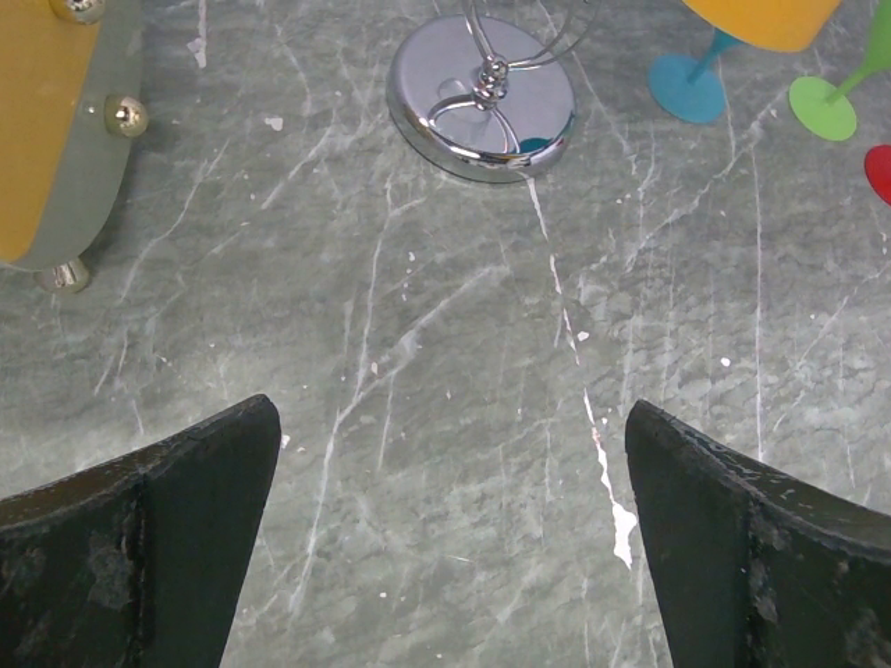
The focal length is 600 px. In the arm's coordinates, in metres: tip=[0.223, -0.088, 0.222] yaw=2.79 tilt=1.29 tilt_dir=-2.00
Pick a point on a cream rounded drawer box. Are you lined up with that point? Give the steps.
Cream rounded drawer box: pixel (14, 112)
Where the gripper would land if lowered straight down: (366, 508)
Offset right in the image ≈ -0.160 m
Offset up in the image ≈ 0.129 m
Image right, in the arm's axes = (cos(yaw), sin(yaw)) = (cos(2.79), sin(2.79)) = (-0.939, 0.344)
Image up, in the arm's axes = (-sin(yaw), cos(yaw)) = (-0.344, -0.939)
Move = offset right * image right + offset up * image up = -0.160 * (-0.939, 0.344) + 0.129 * (-0.344, -0.939) = (0.106, -0.176) m
New position = tip + move = (0.223, -0.088) + (0.106, -0.176) = (0.329, -0.264) m
Distance to move = sqrt(0.106^2 + (-0.176)^2) = 0.205 m
Lined up (within 0.02 m)? 0.205 >= 0.02, so no
